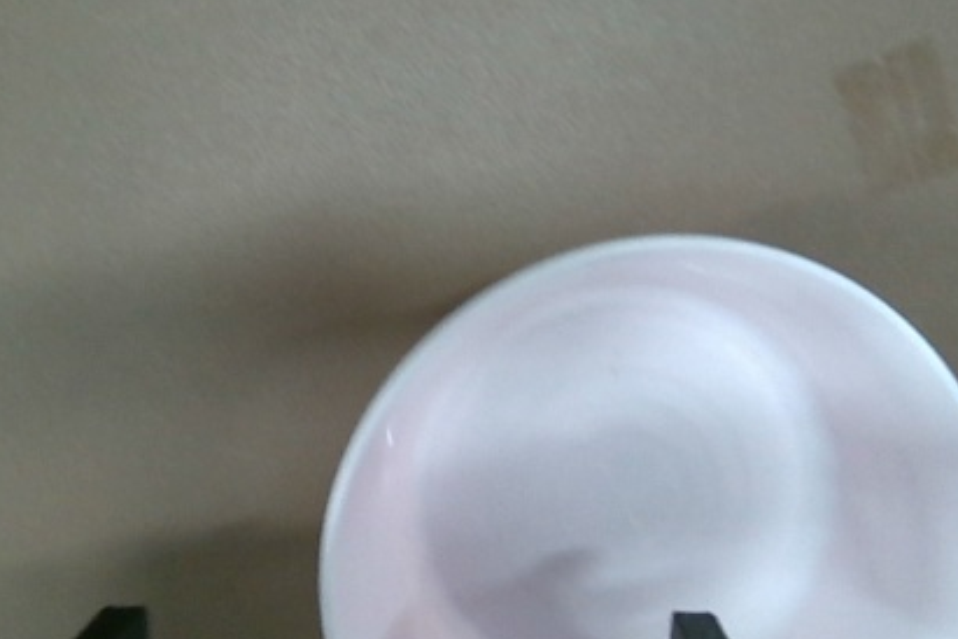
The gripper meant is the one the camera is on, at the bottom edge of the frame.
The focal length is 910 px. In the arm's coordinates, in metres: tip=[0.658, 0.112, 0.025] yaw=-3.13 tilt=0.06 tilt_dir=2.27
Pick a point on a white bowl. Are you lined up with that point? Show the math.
White bowl: pixel (660, 425)
Spot straight below the gripper: (414, 571)
Offset right in the image ≈ 0.053 m
Offset up in the image ≈ 0.028 m
Image right, in the arm's axes = (cos(yaw), sin(yaw)) = (cos(-3.13), sin(-3.13)) = (-1.000, -0.012)
Image up, in the arm's axes = (-sin(yaw), cos(yaw)) = (0.012, -1.000)
Move = offset right × image right + offset up × image up = 0.053 × (-1.000, -0.012) + 0.028 × (0.012, -1.000) = (-0.053, -0.029) m
Goal = tip + move = (0.658, 0.112) + (-0.053, -0.029) = (0.605, 0.083) m
Length of the move = √((-0.053)² + (-0.029)²) = 0.060 m
Lined up (within 0.02 m)? 0.060 ≥ 0.02, so no
